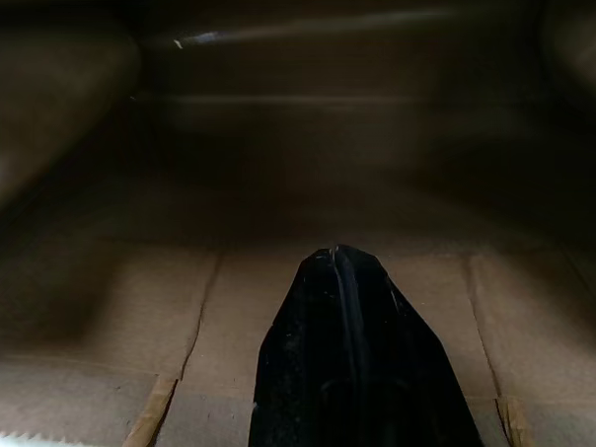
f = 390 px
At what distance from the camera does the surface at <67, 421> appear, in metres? 0.098
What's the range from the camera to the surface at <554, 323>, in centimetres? 11.2
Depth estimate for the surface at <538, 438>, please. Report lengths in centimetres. 8.7
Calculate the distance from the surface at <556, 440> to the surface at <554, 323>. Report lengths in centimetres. 3.6
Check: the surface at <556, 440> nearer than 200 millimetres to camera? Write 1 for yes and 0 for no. 1
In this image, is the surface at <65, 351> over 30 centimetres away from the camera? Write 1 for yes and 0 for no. 0
